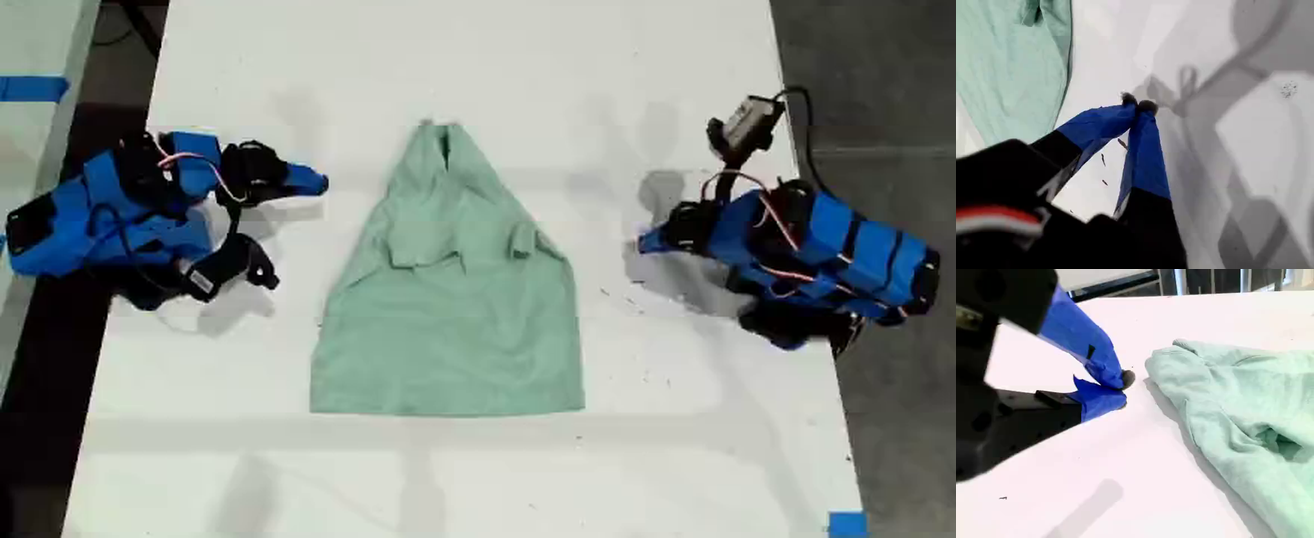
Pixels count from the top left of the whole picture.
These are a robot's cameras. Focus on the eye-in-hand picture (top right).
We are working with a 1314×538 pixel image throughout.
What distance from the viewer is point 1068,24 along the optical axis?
0.820 feet

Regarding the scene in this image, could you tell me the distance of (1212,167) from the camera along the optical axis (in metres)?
0.20

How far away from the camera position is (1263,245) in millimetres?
186

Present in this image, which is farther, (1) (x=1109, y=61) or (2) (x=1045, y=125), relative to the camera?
(2) (x=1045, y=125)

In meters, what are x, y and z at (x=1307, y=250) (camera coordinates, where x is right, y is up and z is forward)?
(0.108, -0.071, 0.170)

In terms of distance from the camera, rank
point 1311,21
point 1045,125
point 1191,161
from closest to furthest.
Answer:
point 1311,21 → point 1191,161 → point 1045,125

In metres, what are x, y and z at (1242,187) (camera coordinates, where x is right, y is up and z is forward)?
(0.074, -0.036, 0.187)

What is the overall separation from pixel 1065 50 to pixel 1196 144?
151 mm

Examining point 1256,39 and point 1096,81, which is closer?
point 1256,39

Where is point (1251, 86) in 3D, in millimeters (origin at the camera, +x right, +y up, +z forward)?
(73, 30, 171)

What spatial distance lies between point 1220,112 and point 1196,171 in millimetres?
49

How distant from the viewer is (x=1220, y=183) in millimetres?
195

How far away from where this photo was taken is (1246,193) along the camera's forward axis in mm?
186

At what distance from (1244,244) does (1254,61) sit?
0.12 metres

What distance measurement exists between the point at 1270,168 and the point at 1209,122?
0.05 metres

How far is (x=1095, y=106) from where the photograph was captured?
0.814 ft

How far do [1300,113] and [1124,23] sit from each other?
0.14 m

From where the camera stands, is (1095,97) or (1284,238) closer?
(1284,238)

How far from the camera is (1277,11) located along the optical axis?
15.6 centimetres

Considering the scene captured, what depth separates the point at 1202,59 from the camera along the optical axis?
0.18m

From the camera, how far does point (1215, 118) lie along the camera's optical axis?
18.8cm

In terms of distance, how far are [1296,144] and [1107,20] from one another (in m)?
0.16

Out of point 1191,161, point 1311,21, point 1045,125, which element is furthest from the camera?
point 1045,125
